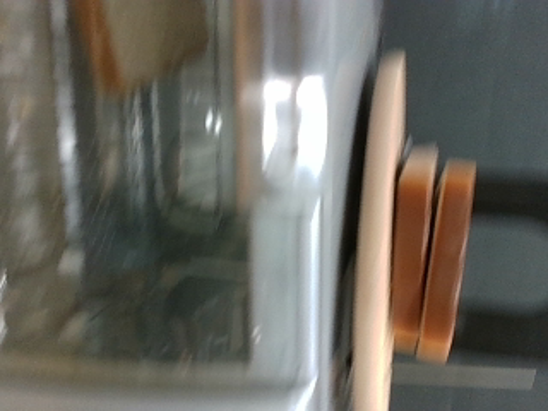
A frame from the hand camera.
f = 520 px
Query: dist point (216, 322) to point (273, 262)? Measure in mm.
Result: The straight-line distance between point (216, 322) and point (273, 262) is 32 millimeters.
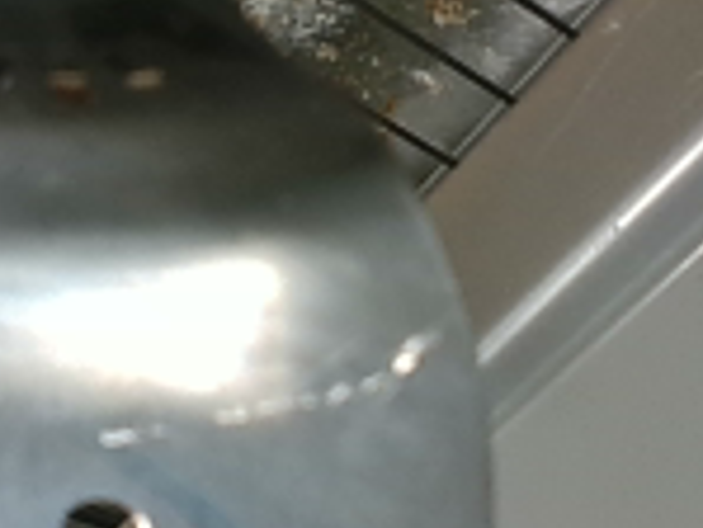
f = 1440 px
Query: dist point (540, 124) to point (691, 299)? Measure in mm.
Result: The straight-line distance between point (540, 124) and point (691, 299) is 27 millimeters.
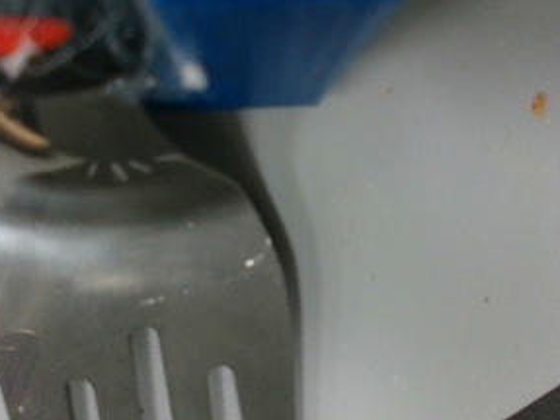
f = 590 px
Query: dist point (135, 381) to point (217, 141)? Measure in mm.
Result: The straight-line distance between point (135, 381) and point (217, 141) is 36 millimeters.
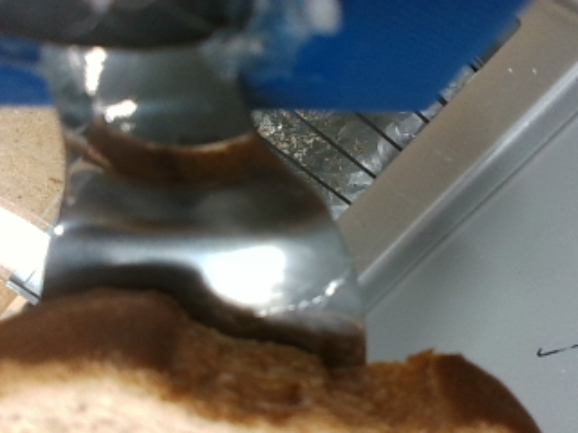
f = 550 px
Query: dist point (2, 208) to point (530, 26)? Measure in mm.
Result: The straight-line distance between point (2, 208) and point (530, 26) is 362 millimeters.
